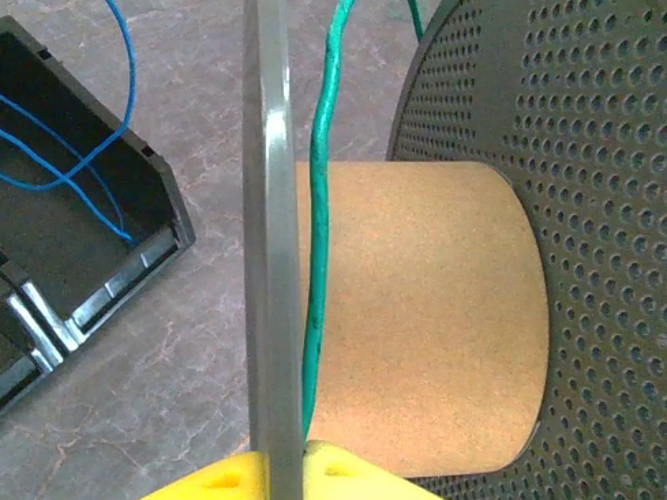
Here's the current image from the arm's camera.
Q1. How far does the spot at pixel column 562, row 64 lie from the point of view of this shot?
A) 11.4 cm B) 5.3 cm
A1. A

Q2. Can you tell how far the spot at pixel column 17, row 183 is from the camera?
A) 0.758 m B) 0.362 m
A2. B

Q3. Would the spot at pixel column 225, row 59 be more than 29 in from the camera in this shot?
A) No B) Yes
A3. A

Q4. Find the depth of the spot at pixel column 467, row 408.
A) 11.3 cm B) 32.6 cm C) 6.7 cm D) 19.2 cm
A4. A

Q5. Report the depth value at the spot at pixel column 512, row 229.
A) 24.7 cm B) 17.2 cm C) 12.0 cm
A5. C

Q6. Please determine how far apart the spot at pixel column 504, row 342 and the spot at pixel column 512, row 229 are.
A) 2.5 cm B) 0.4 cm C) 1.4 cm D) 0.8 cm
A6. A

